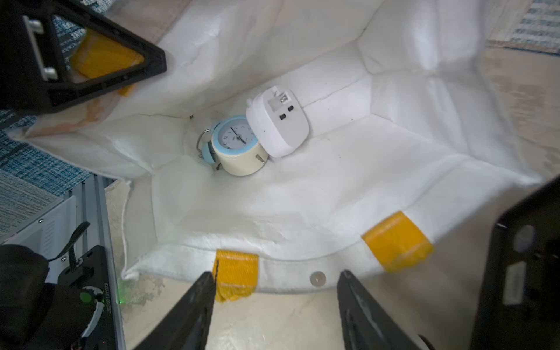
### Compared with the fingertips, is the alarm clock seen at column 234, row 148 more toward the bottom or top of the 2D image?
top

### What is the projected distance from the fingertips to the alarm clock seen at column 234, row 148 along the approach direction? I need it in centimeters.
approximately 21.3 cm

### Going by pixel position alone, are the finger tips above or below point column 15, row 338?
above

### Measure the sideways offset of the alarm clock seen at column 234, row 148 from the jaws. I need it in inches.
left: 2.5 in

